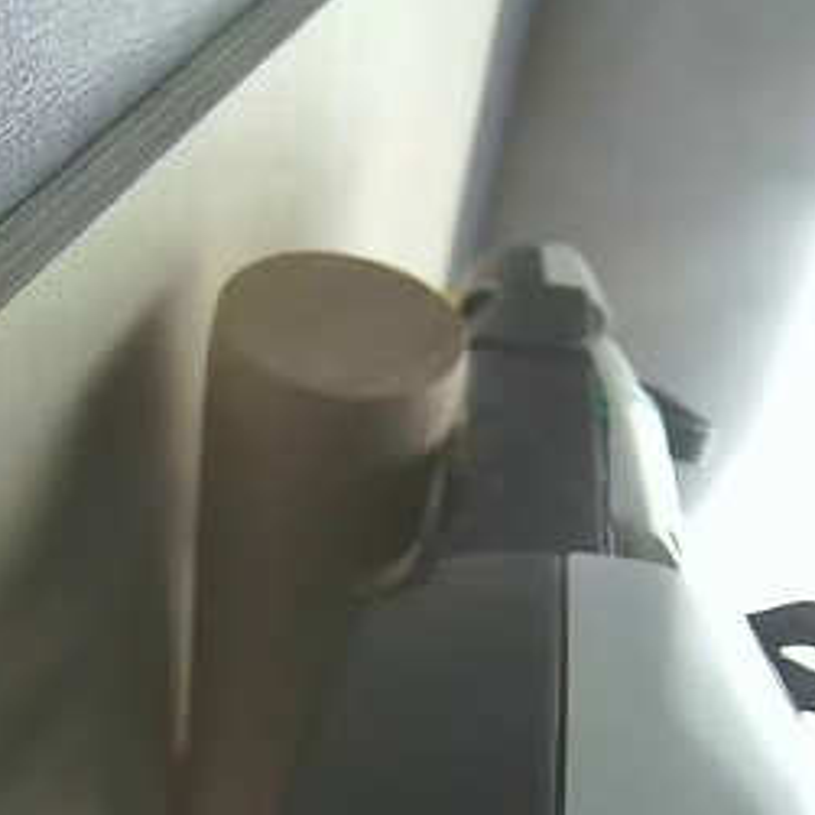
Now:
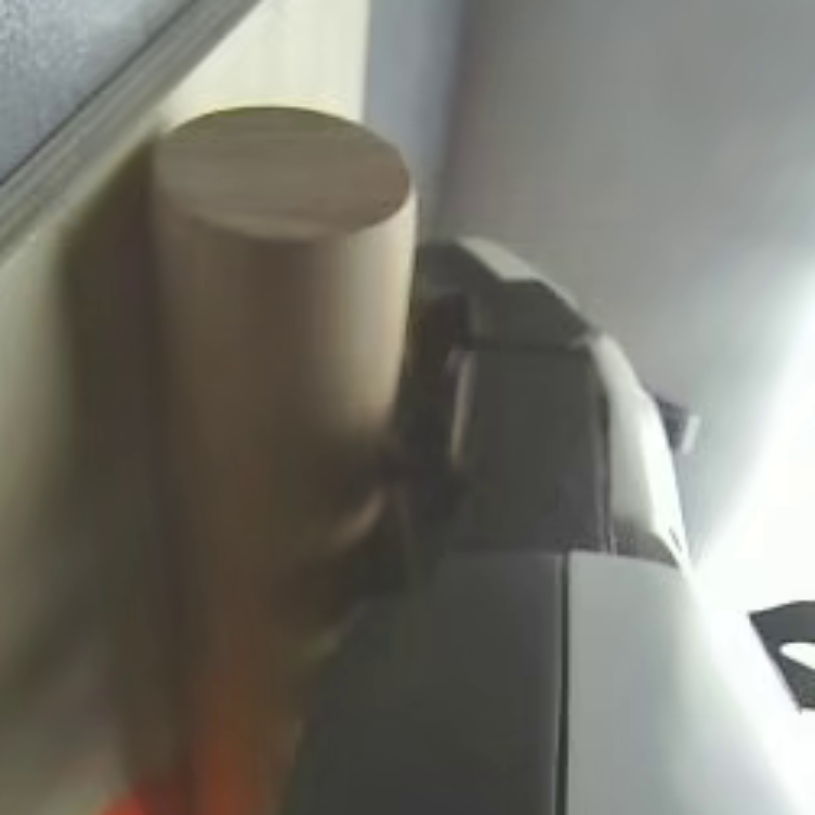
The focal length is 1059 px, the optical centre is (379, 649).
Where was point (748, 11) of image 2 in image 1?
out of view
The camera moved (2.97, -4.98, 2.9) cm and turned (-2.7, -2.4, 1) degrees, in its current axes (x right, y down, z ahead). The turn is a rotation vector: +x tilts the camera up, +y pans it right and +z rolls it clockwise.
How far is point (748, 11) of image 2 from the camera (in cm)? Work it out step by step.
In image 1: out of view, so can't triangulate
Estimated depth ≈ 21.8 cm
